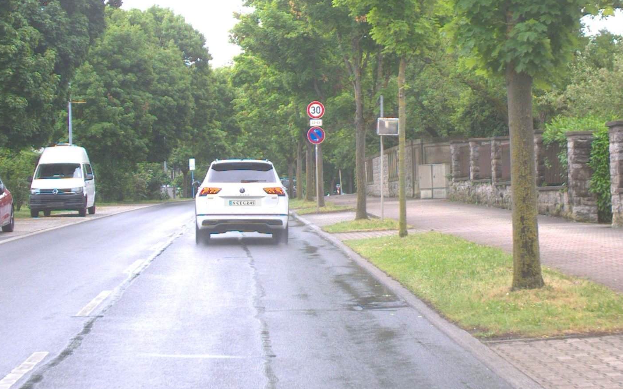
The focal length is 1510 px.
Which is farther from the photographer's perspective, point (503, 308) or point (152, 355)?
point (503, 308)

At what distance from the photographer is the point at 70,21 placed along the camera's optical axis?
169 feet

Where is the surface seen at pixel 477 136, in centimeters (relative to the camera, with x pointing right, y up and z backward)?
(570, 198, -5201)

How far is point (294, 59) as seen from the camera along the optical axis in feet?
178

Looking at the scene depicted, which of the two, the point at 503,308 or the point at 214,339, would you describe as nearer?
the point at 214,339

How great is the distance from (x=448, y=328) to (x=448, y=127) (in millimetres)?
51790

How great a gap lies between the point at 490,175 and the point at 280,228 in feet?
64.5

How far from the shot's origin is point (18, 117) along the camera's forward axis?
45.5m

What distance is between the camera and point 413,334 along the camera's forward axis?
1312 cm

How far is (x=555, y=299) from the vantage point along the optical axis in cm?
1377

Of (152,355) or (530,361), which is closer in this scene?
(530,361)

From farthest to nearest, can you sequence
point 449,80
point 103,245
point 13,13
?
1. point 449,80
2. point 13,13
3. point 103,245

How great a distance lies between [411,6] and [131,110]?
5211cm

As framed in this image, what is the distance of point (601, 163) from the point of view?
33.3 m

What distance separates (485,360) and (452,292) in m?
4.63

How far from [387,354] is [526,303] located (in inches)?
104

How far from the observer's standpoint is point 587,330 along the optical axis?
12.2 m

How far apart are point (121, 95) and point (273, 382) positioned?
6843 cm

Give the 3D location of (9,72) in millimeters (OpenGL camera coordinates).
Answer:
(-8748, 3510, -43598)

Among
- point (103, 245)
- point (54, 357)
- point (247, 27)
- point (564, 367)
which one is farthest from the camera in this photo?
point (247, 27)

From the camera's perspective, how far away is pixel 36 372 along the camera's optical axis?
1061 centimetres

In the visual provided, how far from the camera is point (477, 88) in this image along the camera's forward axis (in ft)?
185

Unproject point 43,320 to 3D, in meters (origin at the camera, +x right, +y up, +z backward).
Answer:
(-2.51, -1.18, -14.17)
